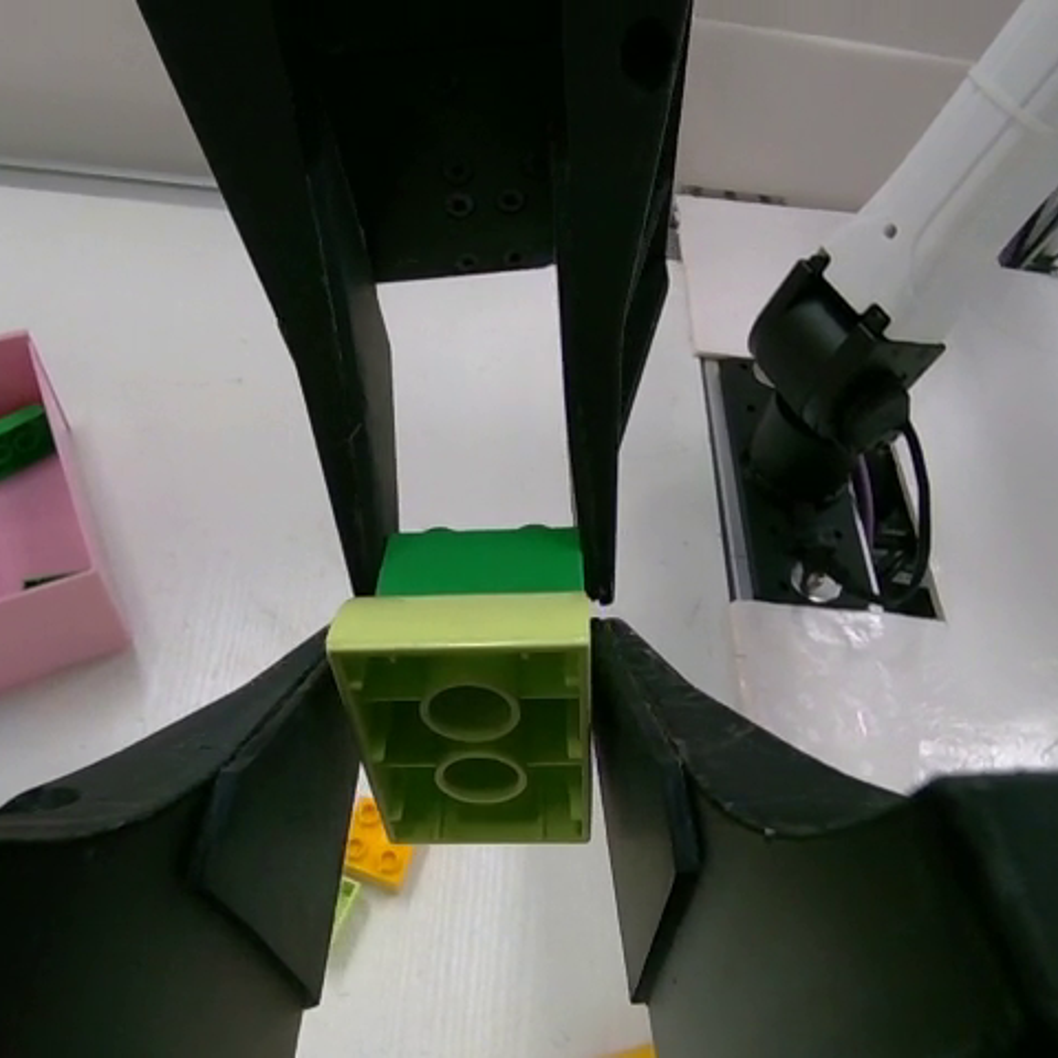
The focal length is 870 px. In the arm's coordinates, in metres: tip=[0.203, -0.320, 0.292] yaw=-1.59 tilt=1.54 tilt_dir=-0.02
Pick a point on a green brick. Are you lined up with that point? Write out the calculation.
Green brick: at (463, 688)
Where the gripper would land if lowered straight down: (472, 635)
Gap right in the picture ≈ -0.001 m
Gap up in the picture ≈ -0.015 m
Picture right, in the arm's axes = (cos(yaw), sin(yaw)) = (cos(-1.59), sin(-1.59)) = (-0.019, -1.000)
Picture up, in the arm's axes = (-sin(yaw), cos(yaw)) = (1.000, -0.019)
Move = gap right · picture right + gap up · picture up = -0.001 · (-0.019, -1.000) + (-0.015) · (1.000, -0.019) = (-0.015, 0.001) m
New position = tip + move = (0.203, -0.320) + (-0.015, 0.001) = (0.188, -0.319) m
Distance to move = √((-0.015)² + 0.001²) = 0.015 m
Lined up (within 0.02 m)? 0.015 < 0.02, so yes
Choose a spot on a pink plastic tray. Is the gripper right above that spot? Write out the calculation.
Pink plastic tray: at (7, 633)
Where the gripper would land if lowered straight down: (472, 635)
Gap right in the picture ≈ -0.203 m
Gap up in the picture ≈ 0.122 m
Picture right, in the arm's axes = (cos(yaw), sin(yaw)) = (cos(-1.59), sin(-1.59)) = (-0.019, -1.000)
Picture up, in the arm's axes = (-sin(yaw), cos(yaw)) = (1.000, -0.019)
Move = gap right · picture right + gap up · picture up = -0.203 · (-0.019, -1.000) + 0.122 · (1.000, -0.019) = (0.126, 0.201) m
New position = tip + move = (0.203, -0.320) + (0.126, 0.201) = (0.329, -0.119) m
Distance to move = √(0.126² + 0.201²) = 0.237 m
Lined up (within 0.02 m)? 0.237 ≥ 0.02, so no
